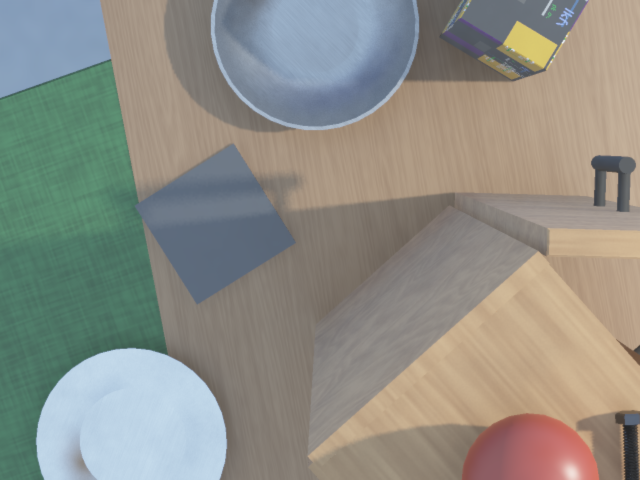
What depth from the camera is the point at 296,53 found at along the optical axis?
1.43 m

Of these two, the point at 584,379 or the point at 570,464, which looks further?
the point at 584,379

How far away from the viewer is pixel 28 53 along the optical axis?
233.7cm

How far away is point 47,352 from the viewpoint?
57.23 inches

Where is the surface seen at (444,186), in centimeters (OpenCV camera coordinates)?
(10.6, -4.5, 144.3)

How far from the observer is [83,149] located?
1.44 meters

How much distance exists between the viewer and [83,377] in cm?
144.1

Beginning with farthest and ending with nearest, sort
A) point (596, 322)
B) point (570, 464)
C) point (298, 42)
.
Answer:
point (298, 42)
point (596, 322)
point (570, 464)

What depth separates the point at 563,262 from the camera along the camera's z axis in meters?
1.45

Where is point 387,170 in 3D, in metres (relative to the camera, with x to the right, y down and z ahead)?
(0.057, -0.059, 1.443)

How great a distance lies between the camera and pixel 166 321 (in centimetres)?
145.1

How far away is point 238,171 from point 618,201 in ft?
1.43

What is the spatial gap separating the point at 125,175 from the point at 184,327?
0.456 feet

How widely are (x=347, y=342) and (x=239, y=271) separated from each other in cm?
31.7

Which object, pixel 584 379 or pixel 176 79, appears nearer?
pixel 584 379

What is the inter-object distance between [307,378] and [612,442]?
0.63m

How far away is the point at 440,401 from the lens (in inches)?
33.09
